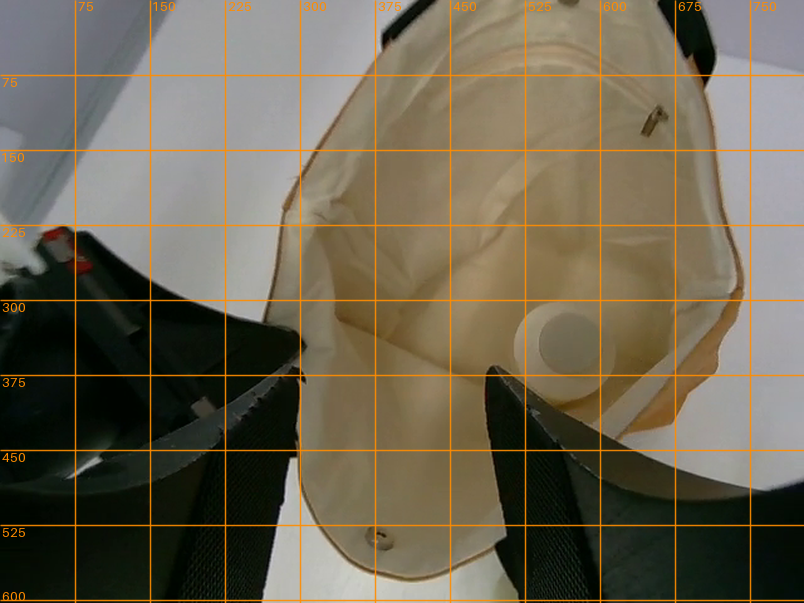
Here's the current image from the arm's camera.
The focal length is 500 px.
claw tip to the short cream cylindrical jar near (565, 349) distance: 21 cm
